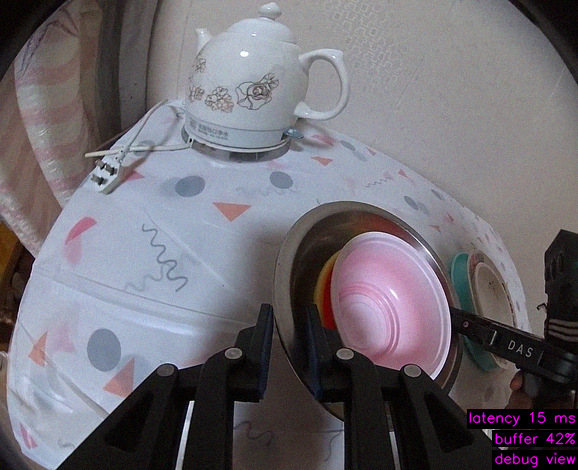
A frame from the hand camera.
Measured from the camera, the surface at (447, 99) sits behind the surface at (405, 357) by 12.9 centimeters.
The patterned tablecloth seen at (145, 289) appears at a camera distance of 13.9 centimeters.
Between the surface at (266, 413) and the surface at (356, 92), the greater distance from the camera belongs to the surface at (356, 92).
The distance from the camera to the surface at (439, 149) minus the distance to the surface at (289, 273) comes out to 25.2 centimeters.
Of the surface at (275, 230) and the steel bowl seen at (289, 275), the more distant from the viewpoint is the surface at (275, 230).
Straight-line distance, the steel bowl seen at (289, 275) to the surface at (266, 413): 9.6 centimeters.
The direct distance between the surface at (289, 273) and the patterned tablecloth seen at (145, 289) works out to 10.9 centimeters.
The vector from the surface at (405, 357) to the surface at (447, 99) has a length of 46.3 centimeters.
